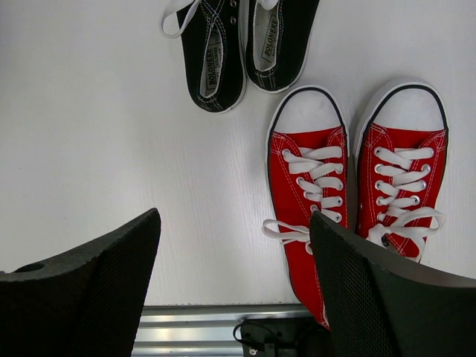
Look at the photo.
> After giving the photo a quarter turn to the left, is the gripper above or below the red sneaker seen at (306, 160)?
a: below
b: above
a
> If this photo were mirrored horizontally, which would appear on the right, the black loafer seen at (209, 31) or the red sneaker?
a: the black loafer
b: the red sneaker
a
